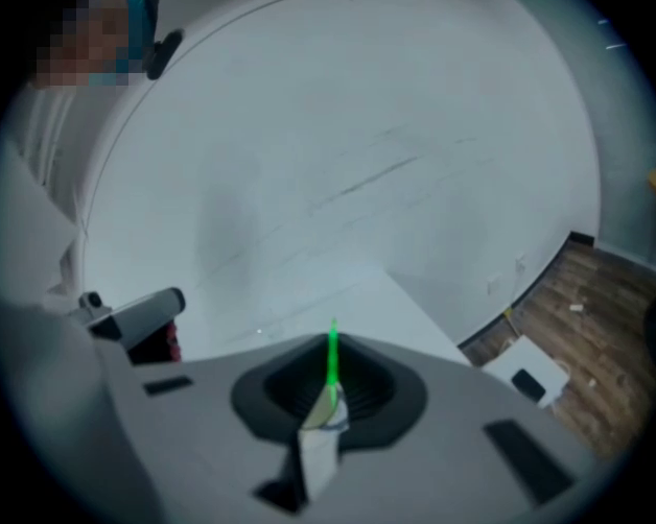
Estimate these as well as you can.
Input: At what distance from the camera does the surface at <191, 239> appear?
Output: Roughly 50.6 centimetres from the viewpoint.
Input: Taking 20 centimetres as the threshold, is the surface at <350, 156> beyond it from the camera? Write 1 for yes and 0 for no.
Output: 1
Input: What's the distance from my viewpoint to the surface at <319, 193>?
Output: About 46.0 centimetres.
